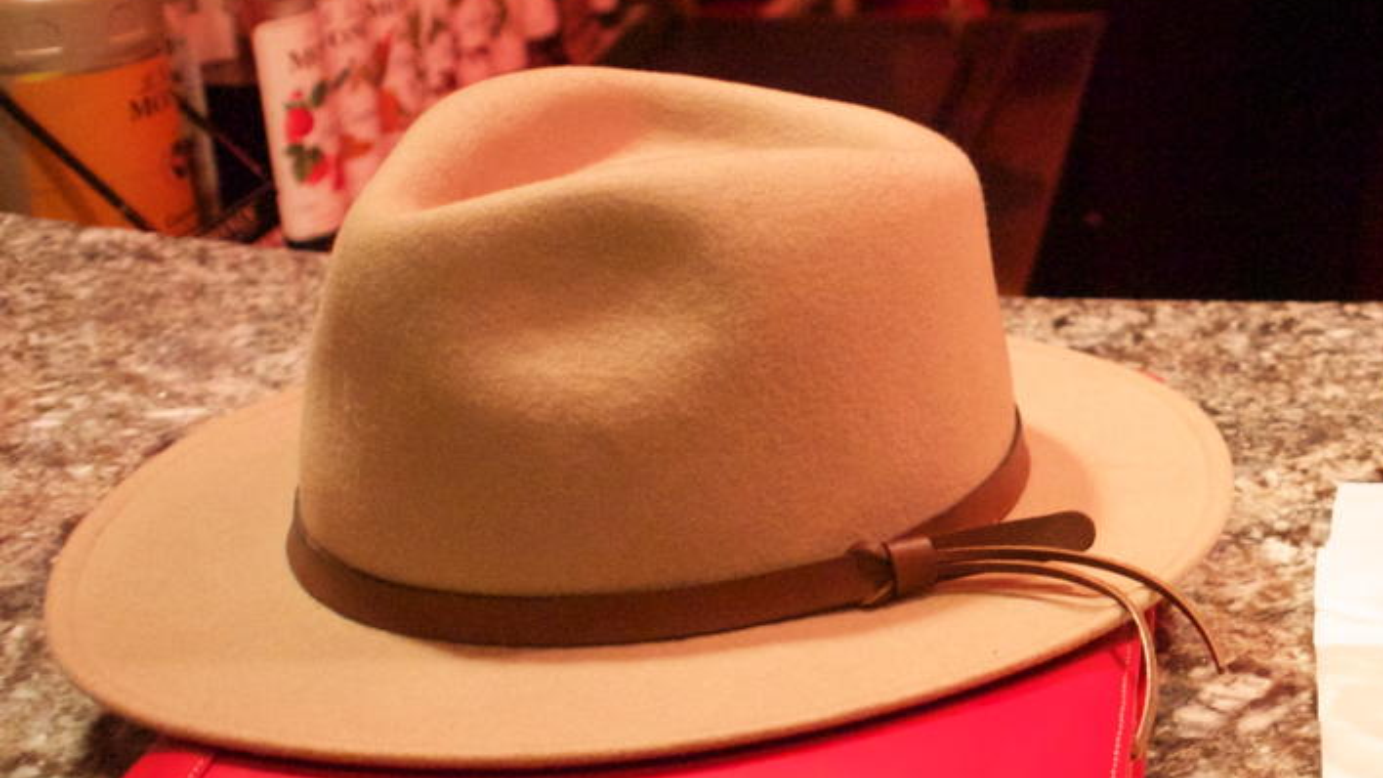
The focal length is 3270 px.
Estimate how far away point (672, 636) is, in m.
0.870
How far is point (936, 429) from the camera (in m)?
0.892
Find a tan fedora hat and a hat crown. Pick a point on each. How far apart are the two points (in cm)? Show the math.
Tan fedora hat: at (629, 454), depth ≈ 84.5 cm
Hat crown: at (653, 337), depth ≈ 84.4 cm
Offset across the image ≈ 3.1 cm
Depth offset = 84.5 − 84.4 = 0.1 cm
Distance = √(offset across the image² + depth offset²) = √(3.1² + 0.1²) = 3.1 cm
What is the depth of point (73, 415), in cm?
113.1
